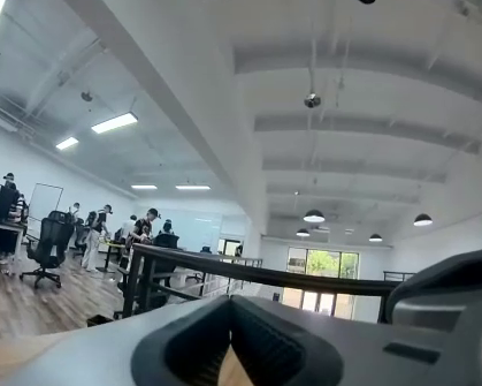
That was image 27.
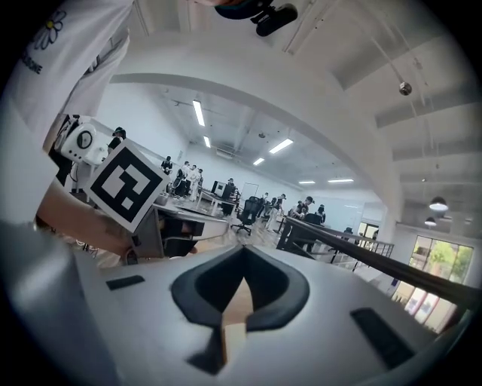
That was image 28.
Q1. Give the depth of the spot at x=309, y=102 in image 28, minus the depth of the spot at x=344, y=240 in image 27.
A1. -4.55m

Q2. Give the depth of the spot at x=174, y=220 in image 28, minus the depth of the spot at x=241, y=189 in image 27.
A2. -3.01m

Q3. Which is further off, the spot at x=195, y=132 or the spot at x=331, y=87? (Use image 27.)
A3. The spot at x=331, y=87

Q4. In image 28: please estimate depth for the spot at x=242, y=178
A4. Roughly 5.46m

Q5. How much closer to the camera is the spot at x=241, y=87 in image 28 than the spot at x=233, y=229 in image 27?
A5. 4.31m

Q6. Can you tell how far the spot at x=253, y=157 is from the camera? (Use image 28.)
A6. Roughly 5.38m

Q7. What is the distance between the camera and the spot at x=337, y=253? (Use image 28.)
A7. Roughly 1.48m

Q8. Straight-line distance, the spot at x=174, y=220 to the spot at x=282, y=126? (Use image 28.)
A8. Roughly 3.96m

